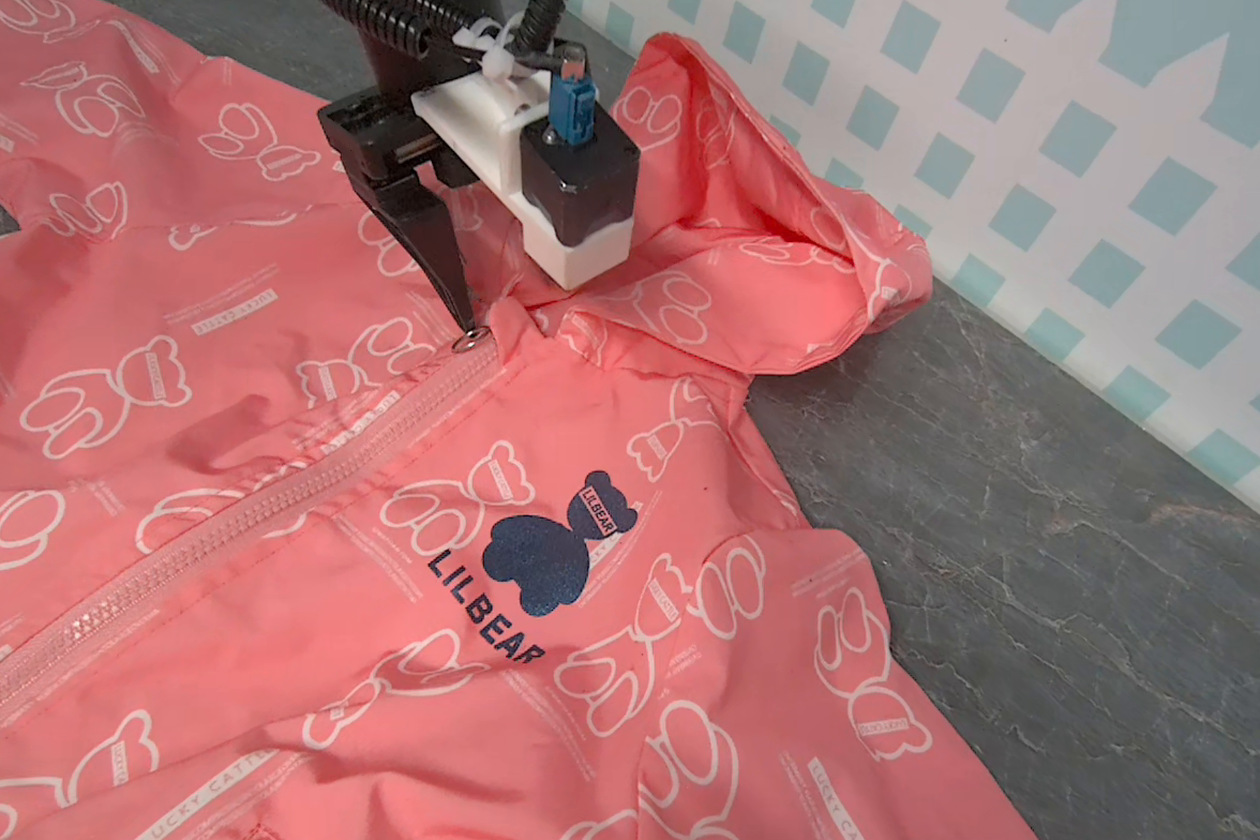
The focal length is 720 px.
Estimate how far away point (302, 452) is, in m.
0.317
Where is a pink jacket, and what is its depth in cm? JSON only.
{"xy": [129, 599], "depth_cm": 26.3}
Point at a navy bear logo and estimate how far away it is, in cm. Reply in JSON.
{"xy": [536, 555], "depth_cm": 31.0}
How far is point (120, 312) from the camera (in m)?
0.334
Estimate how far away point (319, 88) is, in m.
0.487
